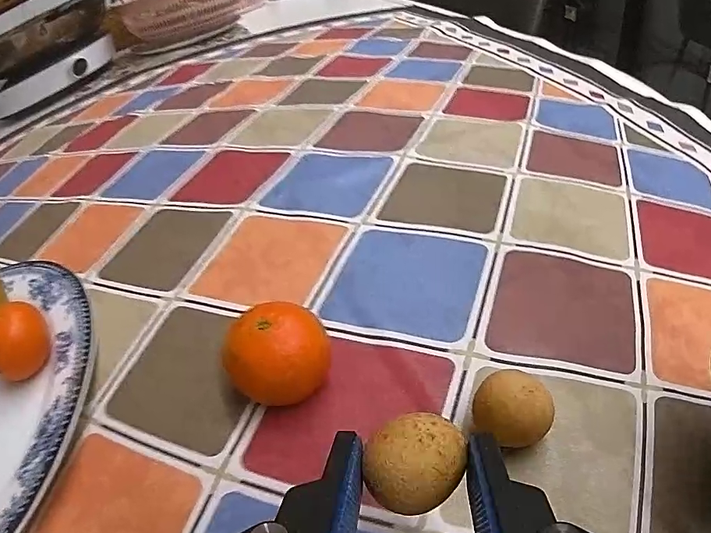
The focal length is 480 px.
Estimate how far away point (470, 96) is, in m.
0.379
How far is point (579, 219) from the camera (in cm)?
25.8
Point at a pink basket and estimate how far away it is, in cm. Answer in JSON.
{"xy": [209, 4], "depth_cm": 54.8}
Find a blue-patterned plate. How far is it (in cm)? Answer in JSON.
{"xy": [40, 412], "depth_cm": 16.9}
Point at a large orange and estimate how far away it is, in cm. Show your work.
Position in the image: (278, 352)
Edges: (233, 383), (321, 324)
Apparent size = sqrt((321 - 233)**2 + (383 - 324)**2) = 106 px
True size ~ 3.9 cm
Distance from the camera = focal length * true size / apparent size = 480 * 3.9 / 106 = 17.7 cm
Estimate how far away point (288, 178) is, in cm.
29.1
